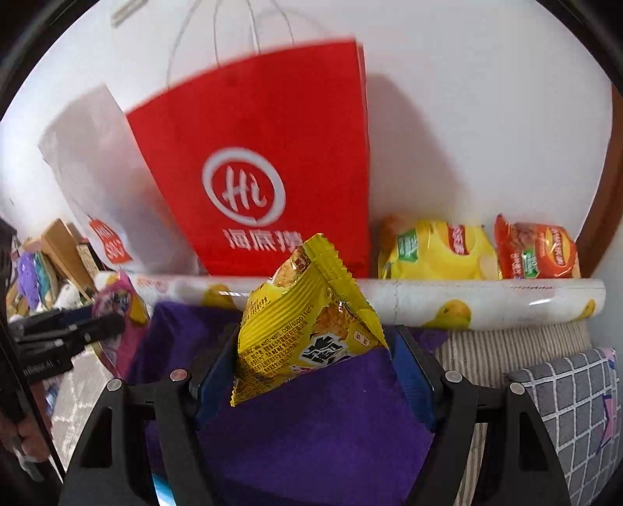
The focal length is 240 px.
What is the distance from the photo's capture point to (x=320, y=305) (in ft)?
0.271

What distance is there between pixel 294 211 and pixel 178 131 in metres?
0.134

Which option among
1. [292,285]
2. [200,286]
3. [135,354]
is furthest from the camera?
[200,286]

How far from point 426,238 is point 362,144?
6.27 inches

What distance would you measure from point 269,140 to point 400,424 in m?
0.263

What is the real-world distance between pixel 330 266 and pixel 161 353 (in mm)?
288

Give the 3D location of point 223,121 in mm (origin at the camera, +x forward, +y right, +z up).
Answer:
(155, -74, 114)

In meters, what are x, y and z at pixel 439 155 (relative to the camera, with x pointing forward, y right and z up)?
(0.258, 0.160, 0.141)

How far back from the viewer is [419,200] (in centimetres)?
31.1

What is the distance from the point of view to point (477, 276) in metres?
0.247

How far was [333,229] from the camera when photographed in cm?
22.2

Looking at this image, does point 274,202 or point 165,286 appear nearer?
point 274,202

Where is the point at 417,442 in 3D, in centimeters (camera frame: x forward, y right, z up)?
(14.5, 8.4, -14.8)

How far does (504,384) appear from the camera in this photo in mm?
179

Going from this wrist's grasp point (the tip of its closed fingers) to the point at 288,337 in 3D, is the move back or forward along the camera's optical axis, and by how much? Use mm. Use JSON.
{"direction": "back", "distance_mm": 45}

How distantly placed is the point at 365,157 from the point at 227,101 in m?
0.117

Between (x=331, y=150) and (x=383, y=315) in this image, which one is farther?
(x=383, y=315)

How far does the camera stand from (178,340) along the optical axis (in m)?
0.264

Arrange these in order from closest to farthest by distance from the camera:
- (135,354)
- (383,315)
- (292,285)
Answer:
(292,285) < (135,354) < (383,315)

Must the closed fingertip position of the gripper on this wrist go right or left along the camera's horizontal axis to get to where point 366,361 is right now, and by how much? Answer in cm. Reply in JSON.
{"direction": "right", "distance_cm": 4.9}

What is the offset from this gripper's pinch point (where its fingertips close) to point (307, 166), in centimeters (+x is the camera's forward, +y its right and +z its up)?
(4.9, -0.8, 11.4)

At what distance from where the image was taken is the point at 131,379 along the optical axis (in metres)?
0.201

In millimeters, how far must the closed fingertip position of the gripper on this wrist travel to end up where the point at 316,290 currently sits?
55

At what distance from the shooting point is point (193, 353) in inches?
9.96

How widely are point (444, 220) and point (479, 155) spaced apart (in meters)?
0.114

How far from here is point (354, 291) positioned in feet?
0.275
